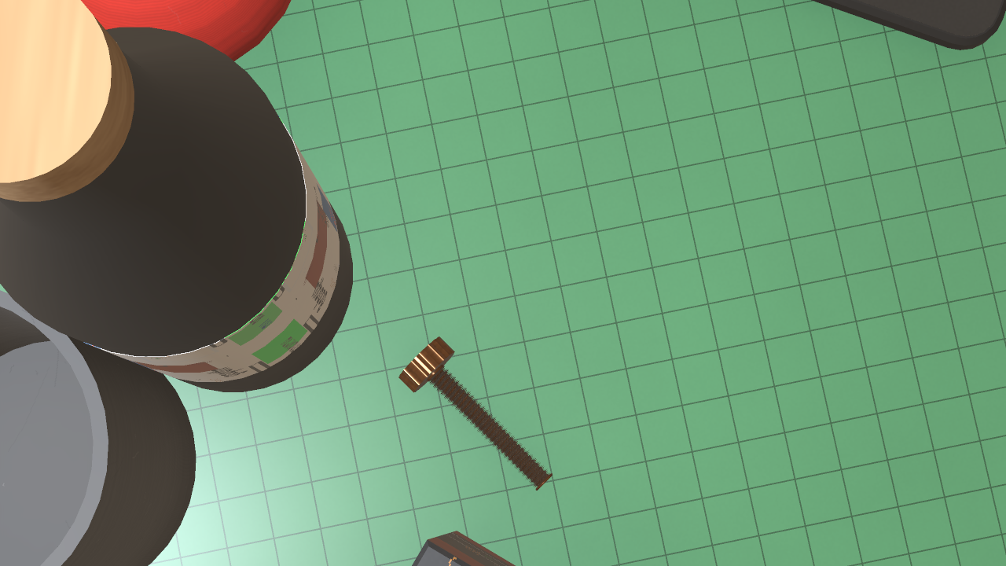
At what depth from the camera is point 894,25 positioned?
0.509m

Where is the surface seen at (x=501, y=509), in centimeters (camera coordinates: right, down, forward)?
(0.0, 5.6, 50.0)

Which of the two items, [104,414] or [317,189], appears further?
[317,189]

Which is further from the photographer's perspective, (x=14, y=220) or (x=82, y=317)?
(x=82, y=317)

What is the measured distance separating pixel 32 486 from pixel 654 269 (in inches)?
6.48

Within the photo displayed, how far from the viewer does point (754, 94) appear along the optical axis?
0.511 m

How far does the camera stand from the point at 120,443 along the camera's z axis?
15.96 inches

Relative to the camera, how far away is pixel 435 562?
1.075 ft

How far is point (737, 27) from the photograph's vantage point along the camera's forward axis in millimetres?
513

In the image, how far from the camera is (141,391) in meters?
0.446

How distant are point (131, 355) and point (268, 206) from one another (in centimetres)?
5.0

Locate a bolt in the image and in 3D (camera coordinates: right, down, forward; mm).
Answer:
[435,373], at (-17, 22, 494)

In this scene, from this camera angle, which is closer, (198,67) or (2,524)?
(198,67)

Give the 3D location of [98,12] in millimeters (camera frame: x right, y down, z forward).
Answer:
(-93, -62, 459)

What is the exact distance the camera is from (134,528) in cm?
44.0

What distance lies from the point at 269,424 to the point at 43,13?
0.236 m

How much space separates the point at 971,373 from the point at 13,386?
0.240 meters

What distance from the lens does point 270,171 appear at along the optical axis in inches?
14.22
